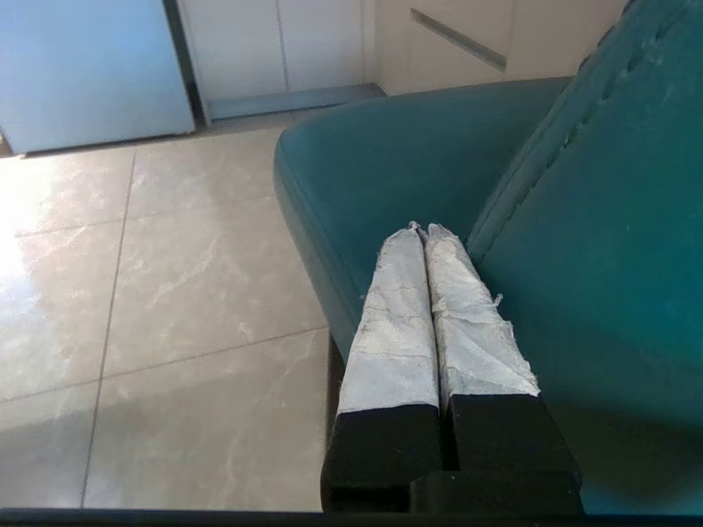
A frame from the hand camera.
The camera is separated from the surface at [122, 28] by 1557 mm.
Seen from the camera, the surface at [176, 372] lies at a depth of 958 mm.
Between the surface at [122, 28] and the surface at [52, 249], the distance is 754 mm.
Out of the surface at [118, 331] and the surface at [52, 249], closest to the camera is the surface at [118, 331].
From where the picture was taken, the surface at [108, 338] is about 1041 mm away.
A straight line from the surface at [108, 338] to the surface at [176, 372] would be 199 mm long.
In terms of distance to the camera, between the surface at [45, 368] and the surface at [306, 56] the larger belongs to the surface at [306, 56].
